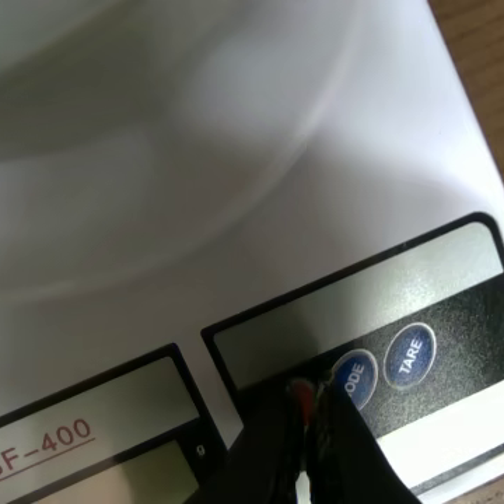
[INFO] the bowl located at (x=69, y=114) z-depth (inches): 3.7
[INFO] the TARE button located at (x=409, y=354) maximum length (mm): 16
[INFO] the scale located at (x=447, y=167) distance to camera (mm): 100
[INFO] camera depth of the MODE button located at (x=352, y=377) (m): 0.101
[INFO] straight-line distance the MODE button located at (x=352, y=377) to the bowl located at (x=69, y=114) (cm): 8.2
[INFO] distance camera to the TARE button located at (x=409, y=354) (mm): 102
